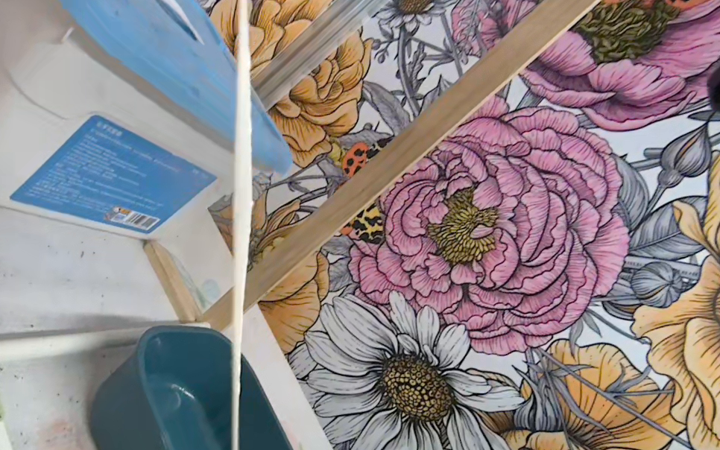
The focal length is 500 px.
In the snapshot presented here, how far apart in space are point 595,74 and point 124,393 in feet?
2.377

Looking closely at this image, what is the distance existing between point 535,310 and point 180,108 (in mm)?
559

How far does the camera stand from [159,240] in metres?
0.542

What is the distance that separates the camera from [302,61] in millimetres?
879

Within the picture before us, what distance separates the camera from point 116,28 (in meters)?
0.274

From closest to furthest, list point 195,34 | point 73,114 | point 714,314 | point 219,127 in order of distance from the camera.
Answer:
1. point 73,114
2. point 219,127
3. point 195,34
4. point 714,314

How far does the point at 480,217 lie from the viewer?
0.788m

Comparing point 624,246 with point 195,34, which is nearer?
point 195,34

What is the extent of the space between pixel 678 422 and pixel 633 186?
0.278 meters

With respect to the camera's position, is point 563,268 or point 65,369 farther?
point 563,268

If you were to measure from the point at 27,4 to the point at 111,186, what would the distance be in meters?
0.160

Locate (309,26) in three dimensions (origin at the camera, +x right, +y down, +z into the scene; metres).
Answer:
(-0.093, -0.298, 0.868)

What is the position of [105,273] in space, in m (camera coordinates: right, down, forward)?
(-0.237, 0.040, 0.428)

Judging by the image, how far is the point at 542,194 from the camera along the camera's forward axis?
2.548 ft

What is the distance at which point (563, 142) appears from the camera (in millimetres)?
783

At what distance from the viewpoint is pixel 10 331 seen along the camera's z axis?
29.0cm

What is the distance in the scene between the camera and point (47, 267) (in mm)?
360

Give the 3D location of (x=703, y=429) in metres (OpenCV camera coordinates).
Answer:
(0.394, 0.234, 0.685)

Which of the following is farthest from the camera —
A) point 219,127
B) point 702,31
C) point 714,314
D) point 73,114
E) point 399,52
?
point 399,52

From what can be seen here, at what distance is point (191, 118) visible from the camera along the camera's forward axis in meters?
0.390

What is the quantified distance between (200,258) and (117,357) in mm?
285

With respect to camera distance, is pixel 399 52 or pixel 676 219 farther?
pixel 399 52

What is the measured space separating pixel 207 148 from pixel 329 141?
0.433 m
